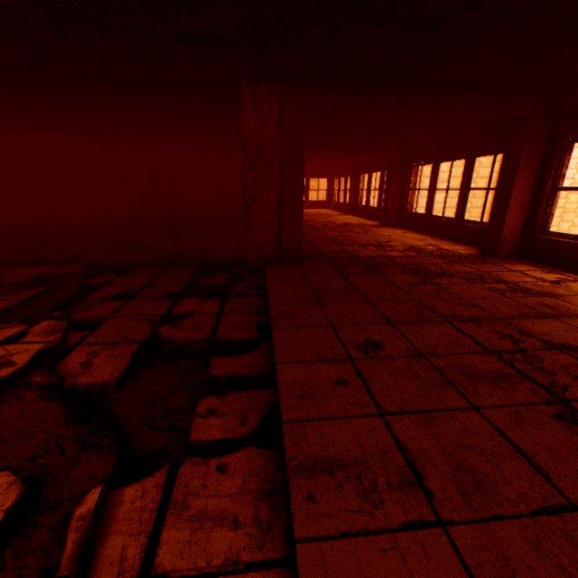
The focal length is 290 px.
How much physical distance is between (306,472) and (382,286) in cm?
284

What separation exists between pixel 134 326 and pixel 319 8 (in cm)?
328

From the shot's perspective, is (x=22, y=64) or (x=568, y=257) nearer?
(x=22, y=64)

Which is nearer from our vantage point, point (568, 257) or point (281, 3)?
point (281, 3)

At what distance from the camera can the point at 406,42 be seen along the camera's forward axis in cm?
304

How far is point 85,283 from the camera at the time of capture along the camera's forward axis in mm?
4062

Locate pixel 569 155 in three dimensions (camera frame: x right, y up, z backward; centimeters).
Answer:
(483, 229, -497)

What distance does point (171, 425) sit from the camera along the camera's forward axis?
1724 mm

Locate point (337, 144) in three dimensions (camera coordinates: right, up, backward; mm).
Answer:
(1528, 4585, -9141)

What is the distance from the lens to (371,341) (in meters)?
2.36

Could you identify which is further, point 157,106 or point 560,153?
point 157,106

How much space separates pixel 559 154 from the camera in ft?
15.6

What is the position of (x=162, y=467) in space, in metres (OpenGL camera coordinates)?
(-0.60, -0.84, -1.37)

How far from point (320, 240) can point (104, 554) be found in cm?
663

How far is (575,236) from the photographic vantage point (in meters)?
4.56

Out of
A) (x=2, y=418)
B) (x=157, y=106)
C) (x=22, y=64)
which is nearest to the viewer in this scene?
(x=2, y=418)

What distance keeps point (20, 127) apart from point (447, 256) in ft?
35.4

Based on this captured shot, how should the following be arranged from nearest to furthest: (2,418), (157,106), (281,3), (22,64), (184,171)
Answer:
1. (2,418)
2. (281,3)
3. (22,64)
4. (157,106)
5. (184,171)

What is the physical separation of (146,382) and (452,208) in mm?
47491

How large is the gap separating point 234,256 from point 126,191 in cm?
586

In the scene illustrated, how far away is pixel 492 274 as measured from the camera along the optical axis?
435 centimetres

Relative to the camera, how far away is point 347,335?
2463 mm

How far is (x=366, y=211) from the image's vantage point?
13.1 metres
